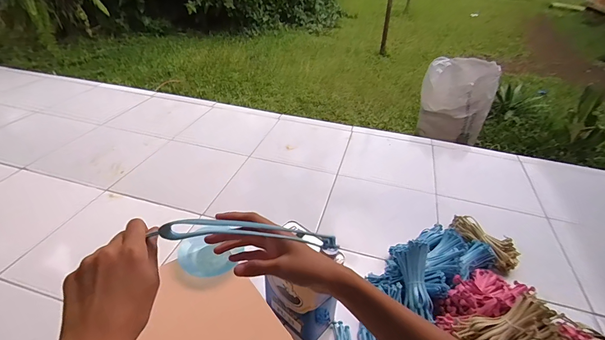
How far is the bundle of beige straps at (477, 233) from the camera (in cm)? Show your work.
Edge pixels: (454, 215), (514, 268)
Real size ≈ 25.8 cm
Apparent size = √((514 − 454)² + (268 − 215)²) = 80 px
Focal length ≈ 320 px
Distance = focal length × real size ÷ apparent size = 320 × 25.8 ÷ 80 = 103.2 cm
